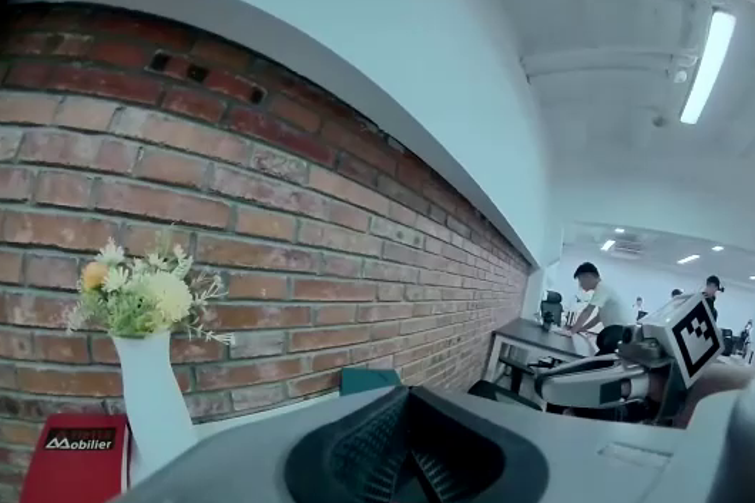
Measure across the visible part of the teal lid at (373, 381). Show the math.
Actual span ≈ 15.4 cm
Edge pixels: (339, 381), (401, 381)
Span in pixels = 401 - 339 = 62 px
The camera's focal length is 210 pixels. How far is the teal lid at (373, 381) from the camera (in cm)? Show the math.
Distance = focal length · actual span / span in pixels = 210 · 15.4 / 62 = 52.2 cm
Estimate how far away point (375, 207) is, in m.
0.543
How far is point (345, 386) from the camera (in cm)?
45.7
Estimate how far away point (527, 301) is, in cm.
260.6
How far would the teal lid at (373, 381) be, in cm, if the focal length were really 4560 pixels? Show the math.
Distance = focal length · actual span / span in pixels = 4560 · 15.4 / 62 = 1132.6 cm
